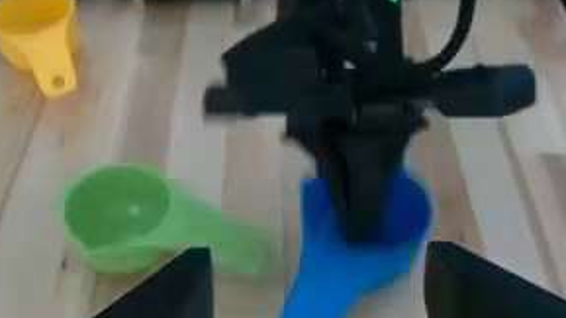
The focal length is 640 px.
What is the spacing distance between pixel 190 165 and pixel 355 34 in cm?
21.7

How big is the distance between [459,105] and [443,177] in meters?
0.192

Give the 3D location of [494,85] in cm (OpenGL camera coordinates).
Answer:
(9.1, 3.2, -27.7)

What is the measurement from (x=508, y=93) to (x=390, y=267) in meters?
0.131

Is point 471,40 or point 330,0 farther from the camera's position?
point 471,40

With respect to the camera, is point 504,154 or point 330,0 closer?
point 330,0

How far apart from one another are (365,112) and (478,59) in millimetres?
288

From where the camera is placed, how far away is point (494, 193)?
0.462 m

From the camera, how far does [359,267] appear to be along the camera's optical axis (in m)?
0.361

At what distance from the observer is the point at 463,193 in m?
0.462

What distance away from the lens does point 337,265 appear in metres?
0.360

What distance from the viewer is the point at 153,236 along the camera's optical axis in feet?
1.260

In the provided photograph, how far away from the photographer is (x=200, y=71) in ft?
1.830

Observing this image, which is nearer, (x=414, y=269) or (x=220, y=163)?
(x=414, y=269)

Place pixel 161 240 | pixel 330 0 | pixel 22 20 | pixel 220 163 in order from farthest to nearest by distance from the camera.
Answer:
pixel 22 20
pixel 220 163
pixel 161 240
pixel 330 0

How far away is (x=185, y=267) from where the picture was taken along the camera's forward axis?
9.4 centimetres

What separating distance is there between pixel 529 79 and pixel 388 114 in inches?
2.64

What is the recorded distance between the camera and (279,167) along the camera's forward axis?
1.571 feet

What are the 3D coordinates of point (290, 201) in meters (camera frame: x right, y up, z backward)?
(0.005, -0.030, -0.456)

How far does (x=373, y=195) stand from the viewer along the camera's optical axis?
34.5 centimetres

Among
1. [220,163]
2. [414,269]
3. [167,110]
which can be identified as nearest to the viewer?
[414,269]

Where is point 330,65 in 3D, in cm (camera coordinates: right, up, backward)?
(2.2, 4.4, -30.0)

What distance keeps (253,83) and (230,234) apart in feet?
0.437
